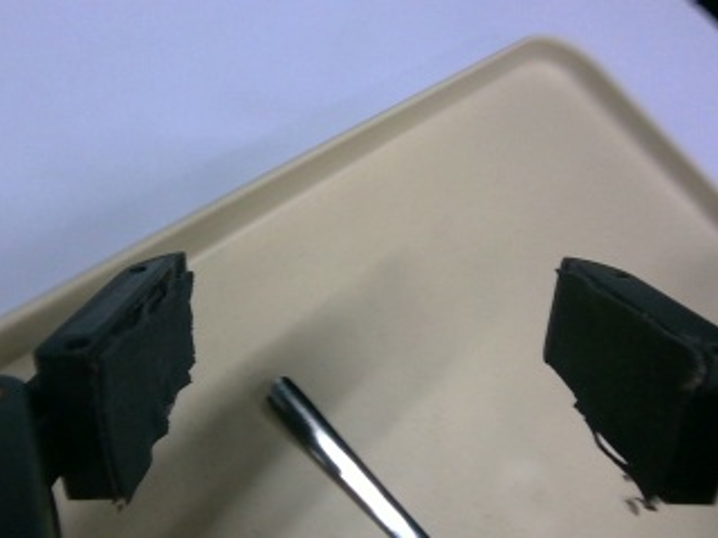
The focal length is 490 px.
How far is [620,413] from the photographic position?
0.271 feet

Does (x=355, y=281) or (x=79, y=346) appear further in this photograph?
(x=355, y=281)

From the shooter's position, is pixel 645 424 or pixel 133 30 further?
pixel 133 30

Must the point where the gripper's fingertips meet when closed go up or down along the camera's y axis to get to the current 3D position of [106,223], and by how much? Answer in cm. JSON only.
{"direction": "up", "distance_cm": 2.0}

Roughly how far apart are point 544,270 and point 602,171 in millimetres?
77

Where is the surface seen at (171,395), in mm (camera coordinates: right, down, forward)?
(-33, 23, 84)

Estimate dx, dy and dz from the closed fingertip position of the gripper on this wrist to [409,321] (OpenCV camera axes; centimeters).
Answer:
(1.4, 1.1, 5.1)

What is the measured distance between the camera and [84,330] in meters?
0.065

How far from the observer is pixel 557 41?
0.256 metres

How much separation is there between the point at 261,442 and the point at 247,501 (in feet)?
0.048

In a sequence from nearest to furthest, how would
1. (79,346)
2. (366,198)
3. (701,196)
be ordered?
(79,346) → (366,198) → (701,196)

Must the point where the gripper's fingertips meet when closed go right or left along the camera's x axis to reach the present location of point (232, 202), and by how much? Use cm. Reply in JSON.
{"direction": "left", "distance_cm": 4.1}

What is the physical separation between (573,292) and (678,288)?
0.169m

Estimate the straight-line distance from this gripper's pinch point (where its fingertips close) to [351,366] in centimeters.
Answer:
4.3

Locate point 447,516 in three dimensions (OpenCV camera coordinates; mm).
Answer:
(25, 72, 142)

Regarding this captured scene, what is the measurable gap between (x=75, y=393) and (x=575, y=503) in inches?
6.22

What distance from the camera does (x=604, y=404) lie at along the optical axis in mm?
86

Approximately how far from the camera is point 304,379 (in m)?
0.141

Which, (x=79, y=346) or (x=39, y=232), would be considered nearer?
(x=79, y=346)

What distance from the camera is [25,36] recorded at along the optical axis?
5.96 inches

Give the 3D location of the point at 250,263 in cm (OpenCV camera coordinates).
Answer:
(-3.4, -0.2, 14.9)

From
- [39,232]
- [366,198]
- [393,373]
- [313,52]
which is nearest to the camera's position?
[39,232]

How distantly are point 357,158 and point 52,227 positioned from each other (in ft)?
0.343

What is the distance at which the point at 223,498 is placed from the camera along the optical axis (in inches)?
4.72

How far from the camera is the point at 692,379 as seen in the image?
2.72 inches

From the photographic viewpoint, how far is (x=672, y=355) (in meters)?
0.072

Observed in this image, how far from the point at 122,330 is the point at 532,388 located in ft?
0.474
